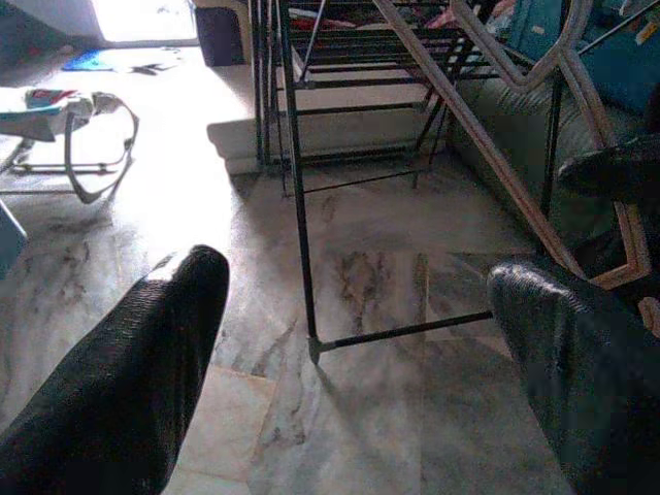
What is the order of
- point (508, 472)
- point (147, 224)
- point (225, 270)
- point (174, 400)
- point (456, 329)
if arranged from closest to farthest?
point (174, 400)
point (225, 270)
point (508, 472)
point (456, 329)
point (147, 224)

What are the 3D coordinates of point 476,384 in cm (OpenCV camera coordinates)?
(30.0, 28.5, 87.9)

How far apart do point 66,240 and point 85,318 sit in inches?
12.27

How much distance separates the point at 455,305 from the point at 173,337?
1.028 meters

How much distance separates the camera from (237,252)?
3.793 feet

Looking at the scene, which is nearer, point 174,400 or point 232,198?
point 174,400

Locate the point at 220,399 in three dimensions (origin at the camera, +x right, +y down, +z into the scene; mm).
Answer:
(-223, 299, 828)

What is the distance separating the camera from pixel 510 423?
32.28 inches

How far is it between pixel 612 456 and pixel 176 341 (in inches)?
2.77

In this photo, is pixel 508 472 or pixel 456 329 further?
pixel 456 329

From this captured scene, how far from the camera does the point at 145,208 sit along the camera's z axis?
1283mm

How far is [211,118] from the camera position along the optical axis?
133.3cm

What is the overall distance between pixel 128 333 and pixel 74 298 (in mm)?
1110

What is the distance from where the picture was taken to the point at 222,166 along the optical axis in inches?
58.61

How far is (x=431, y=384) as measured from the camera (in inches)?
34.44

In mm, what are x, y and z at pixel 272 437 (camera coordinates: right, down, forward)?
(-112, 351, 776)

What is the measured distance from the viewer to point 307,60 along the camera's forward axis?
0.747 m

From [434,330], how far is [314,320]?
0.988 feet

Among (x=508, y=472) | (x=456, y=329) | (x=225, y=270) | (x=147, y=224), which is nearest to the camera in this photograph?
(x=225, y=270)

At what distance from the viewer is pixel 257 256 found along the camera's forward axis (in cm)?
114.5

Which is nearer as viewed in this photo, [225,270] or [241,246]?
[225,270]

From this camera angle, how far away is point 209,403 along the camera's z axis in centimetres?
82.0

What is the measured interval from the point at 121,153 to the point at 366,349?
115.5cm
